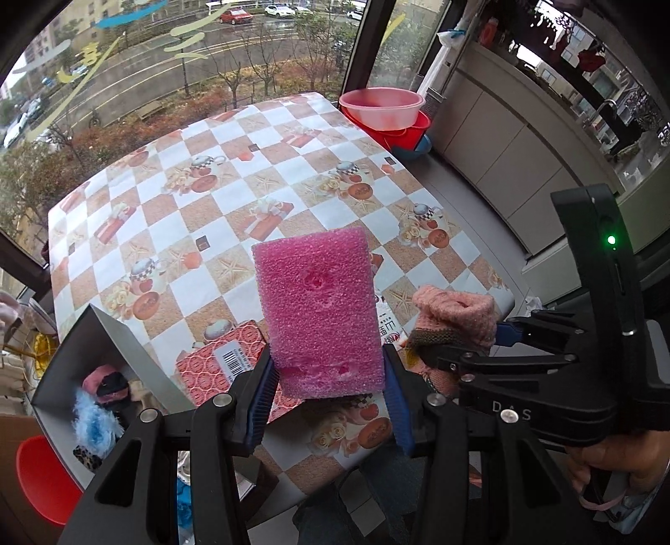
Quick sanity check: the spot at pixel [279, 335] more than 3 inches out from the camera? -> yes
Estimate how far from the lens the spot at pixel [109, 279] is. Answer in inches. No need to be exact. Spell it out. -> twelve inches
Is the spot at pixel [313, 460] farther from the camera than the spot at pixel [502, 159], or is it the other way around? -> the spot at pixel [502, 159]
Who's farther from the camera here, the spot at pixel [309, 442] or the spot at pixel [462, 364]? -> the spot at pixel [309, 442]
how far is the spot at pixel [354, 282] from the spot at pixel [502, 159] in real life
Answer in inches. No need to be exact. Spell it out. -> sixty-one inches
